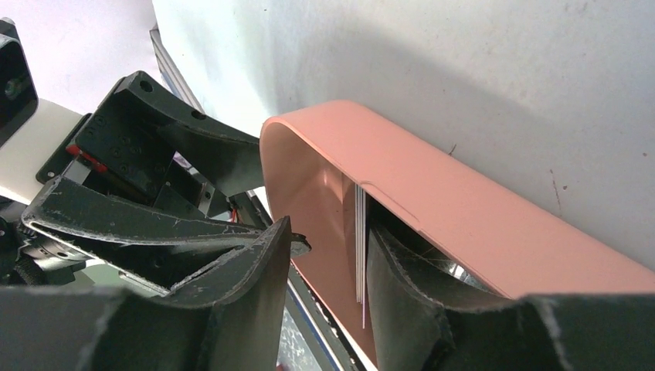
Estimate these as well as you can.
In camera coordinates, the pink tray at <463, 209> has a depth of 0.103 m.
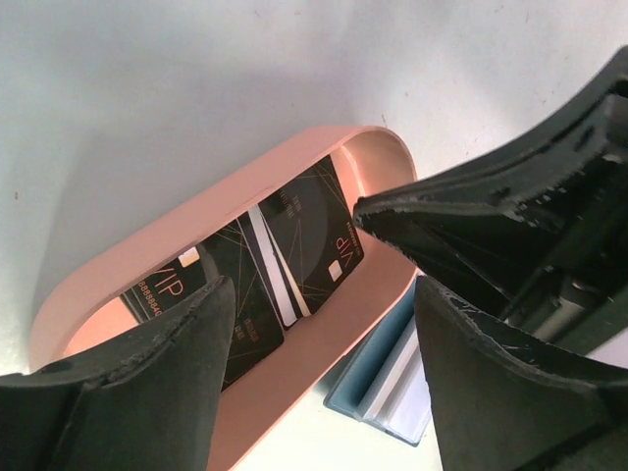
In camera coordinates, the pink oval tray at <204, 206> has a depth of 0.168 m.
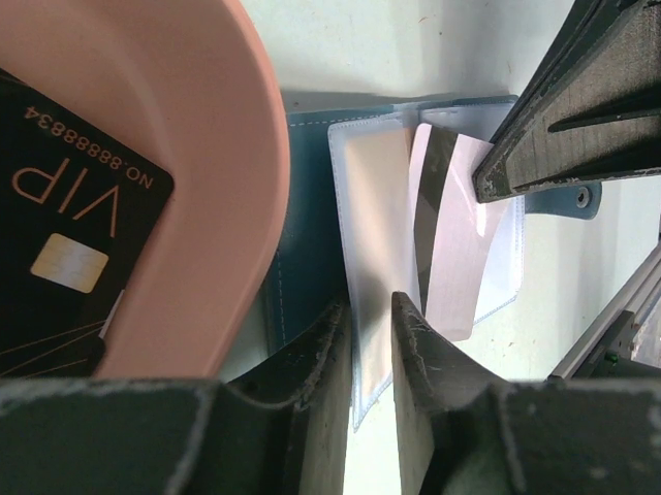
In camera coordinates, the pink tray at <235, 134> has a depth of 0.086 m.
